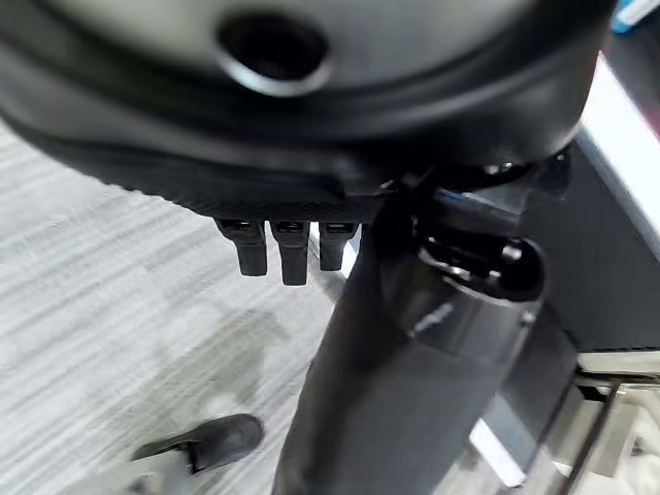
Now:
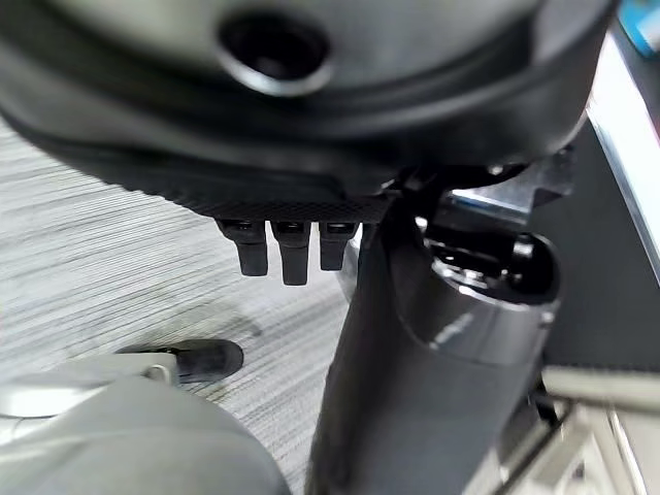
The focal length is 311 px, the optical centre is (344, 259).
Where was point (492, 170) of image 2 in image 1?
on the gripper
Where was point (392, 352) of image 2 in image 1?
on the gripper
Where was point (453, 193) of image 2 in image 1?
moved
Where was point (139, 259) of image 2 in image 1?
[114, 356]
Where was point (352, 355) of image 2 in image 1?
on the gripper
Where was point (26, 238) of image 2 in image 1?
out of view
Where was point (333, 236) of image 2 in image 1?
on the gripper
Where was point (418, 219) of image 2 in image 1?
moved
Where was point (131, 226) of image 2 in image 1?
[98, 324]
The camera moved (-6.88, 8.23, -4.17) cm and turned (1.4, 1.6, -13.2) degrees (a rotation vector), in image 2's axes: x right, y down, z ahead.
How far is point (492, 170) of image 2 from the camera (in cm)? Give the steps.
Same point in image 1: it moves with the camera, so can't triangulate
Depth ≈ 6.7 cm
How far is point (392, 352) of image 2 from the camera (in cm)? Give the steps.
Same point in image 1: it moves with the camera, so can't triangulate
Depth ≈ 7.2 cm
